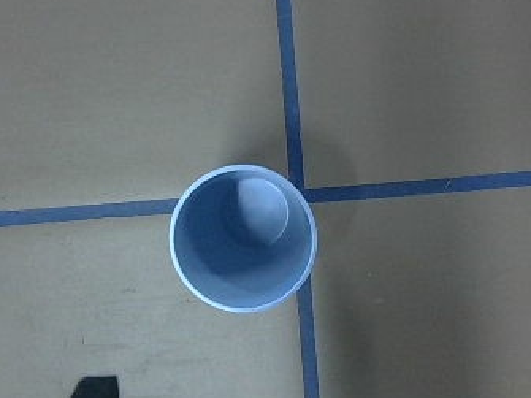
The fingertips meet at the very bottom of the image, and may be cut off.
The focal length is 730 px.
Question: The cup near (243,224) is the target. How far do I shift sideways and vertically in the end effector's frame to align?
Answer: Left 1.6 inches; down 1.7 inches

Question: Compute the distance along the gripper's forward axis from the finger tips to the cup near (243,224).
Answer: 13.0 inches

